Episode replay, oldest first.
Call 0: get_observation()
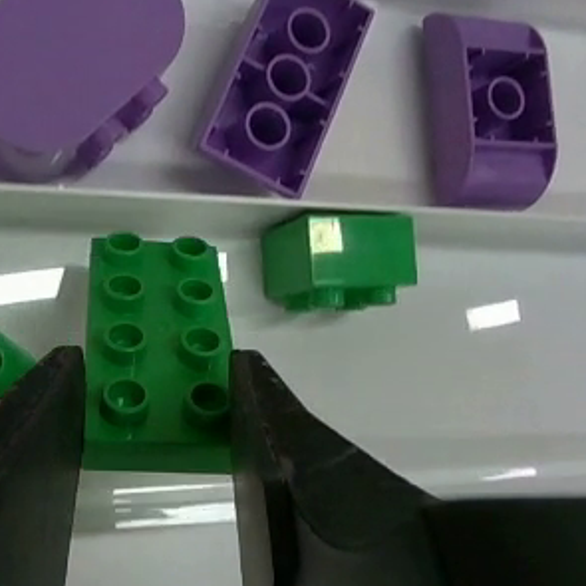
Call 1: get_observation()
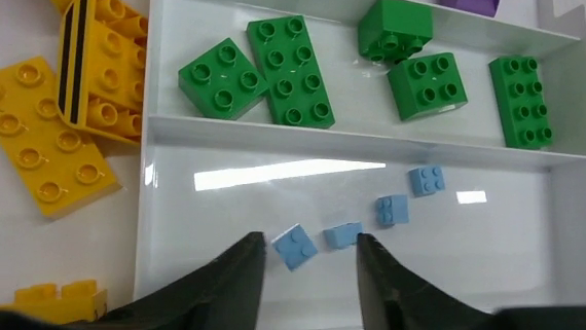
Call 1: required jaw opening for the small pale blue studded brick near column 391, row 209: 2cm
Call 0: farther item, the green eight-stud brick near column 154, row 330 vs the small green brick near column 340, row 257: The small green brick
